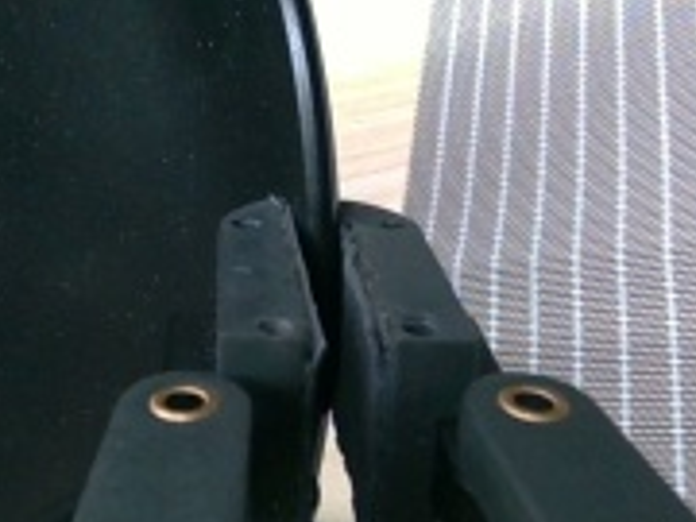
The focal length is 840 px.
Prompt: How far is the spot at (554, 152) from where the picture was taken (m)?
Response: approximately 0.294 m

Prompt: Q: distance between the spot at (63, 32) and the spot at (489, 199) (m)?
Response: approximately 0.168 m

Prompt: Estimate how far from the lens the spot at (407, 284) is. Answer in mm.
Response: approximately 87 mm

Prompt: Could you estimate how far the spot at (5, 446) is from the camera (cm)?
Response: approximately 19.0 cm

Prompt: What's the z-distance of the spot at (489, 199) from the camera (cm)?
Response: approximately 29.7 cm

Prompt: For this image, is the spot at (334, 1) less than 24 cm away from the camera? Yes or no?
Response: no

